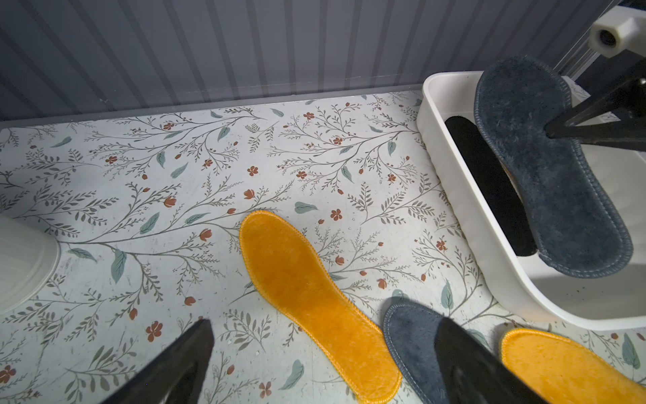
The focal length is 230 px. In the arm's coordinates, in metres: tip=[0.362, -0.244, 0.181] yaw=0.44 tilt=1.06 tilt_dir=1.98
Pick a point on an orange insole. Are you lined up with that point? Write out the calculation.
Orange insole: pixel (315, 293)
Going straight down, the gripper lands at: (315, 349)
Error right in the image ≈ -0.001 m
Error up in the image ≈ 0.050 m
Image right, in the arm's axes = (cos(yaw), sin(yaw)) = (cos(0.44), sin(0.44)) = (0.905, 0.426)
Image up, in the arm's axes = (-sin(yaw), cos(yaw)) = (-0.426, 0.905)
Move = error right × image right + error up × image up = -0.001 × (0.905, 0.426) + 0.050 × (-0.426, 0.905) = (-0.022, 0.045) m
New position = tip + move = (0.362, -0.244) + (-0.022, 0.045) = (0.340, -0.199) m
Length of the move = √((-0.022)² + 0.045²) = 0.050 m
Lined up (within 0.02 m)? 0.050 ≥ 0.02, so no
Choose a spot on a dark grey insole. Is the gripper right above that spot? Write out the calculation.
Dark grey insole: pixel (545, 175)
Going straight down, the gripper lands at: (315, 349)
Error right in the image ≈ 0.245 m
Error up in the image ≈ 0.144 m
Image right, in the arm's axes = (cos(yaw), sin(yaw)) = (cos(0.44), sin(0.44)) = (0.905, 0.426)
Image up, in the arm's axes = (-sin(yaw), cos(yaw)) = (-0.426, 0.905)
Move = error right × image right + error up × image up = 0.245 × (0.905, 0.426) + 0.144 × (-0.426, 0.905) = (0.160, 0.235) m
New position = tip + move = (0.362, -0.244) + (0.160, 0.235) = (0.522, -0.009) m
Length of the move = √(0.160² + 0.235²) = 0.284 m
Lined up (within 0.02 m)? 0.284 ≥ 0.02, so no
